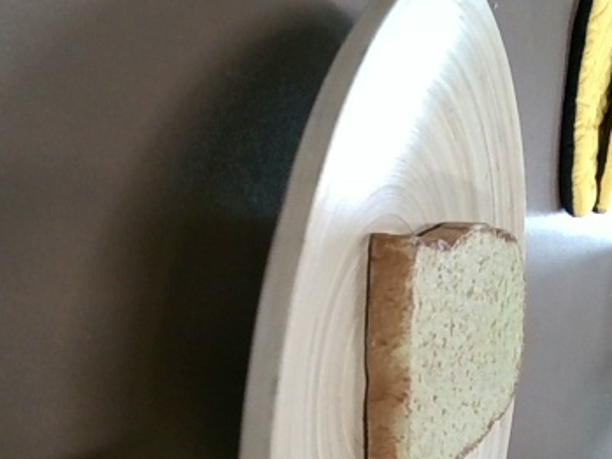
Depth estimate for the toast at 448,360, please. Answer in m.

Looks like 0.281 m.

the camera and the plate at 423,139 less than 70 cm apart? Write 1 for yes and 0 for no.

1

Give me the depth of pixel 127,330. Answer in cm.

It's 18.8 cm away.

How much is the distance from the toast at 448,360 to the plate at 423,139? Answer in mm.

It comes to 91 mm.

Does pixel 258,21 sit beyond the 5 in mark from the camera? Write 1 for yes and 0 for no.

1

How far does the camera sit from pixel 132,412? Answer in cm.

Roughly 19.0 cm.

